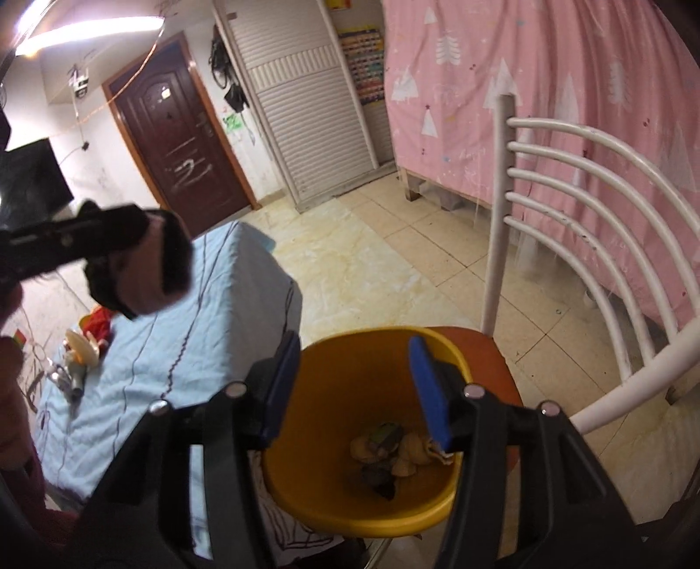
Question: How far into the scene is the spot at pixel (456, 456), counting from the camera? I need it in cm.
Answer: Somewhere near 28.7 cm.

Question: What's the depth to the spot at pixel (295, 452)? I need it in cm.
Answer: 27.7 cm from the camera.

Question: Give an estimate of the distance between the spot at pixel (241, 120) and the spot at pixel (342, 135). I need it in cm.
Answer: Estimated: 98.2 cm.

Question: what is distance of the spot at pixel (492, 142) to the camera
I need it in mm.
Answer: About 919 mm.

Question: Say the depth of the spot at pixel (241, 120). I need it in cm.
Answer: Around 198.1 cm.

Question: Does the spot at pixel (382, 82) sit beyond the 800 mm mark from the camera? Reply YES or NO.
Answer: YES

